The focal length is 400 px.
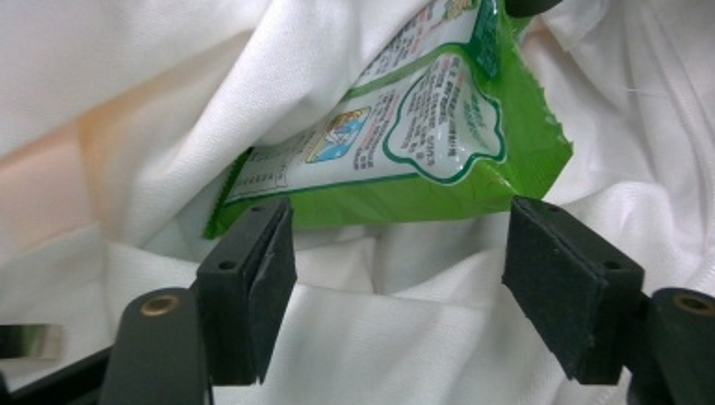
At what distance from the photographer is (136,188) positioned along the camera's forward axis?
0.138 meters

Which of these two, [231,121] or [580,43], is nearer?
[231,121]

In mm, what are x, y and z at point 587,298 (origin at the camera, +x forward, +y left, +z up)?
(66, -38, -16)

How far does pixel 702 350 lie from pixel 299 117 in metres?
0.134

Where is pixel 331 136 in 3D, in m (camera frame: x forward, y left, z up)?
(0.153, 0.010, 0.025)

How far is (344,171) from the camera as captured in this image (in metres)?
0.140

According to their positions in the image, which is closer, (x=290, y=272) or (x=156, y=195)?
(x=290, y=272)

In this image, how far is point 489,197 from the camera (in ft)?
0.339

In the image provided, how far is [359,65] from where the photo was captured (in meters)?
0.163

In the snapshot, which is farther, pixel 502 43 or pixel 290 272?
pixel 502 43

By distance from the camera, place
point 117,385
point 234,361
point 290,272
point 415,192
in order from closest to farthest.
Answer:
point 117,385
point 234,361
point 290,272
point 415,192

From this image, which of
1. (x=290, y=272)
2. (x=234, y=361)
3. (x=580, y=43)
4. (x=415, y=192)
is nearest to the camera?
(x=234, y=361)

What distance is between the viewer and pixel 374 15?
16.1cm

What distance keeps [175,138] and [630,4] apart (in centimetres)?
21.0

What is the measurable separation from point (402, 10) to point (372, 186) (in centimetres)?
8.0

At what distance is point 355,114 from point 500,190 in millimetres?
70

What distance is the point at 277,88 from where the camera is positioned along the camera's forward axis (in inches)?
5.47

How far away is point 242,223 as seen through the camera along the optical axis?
8.7 cm

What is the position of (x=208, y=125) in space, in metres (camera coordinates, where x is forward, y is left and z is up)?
(0.134, 0.049, 0.026)

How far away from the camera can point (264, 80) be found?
13.6 cm

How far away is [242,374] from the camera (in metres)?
0.072

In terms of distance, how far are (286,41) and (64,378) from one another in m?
0.112

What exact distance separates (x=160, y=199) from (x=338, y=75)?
0.260 ft
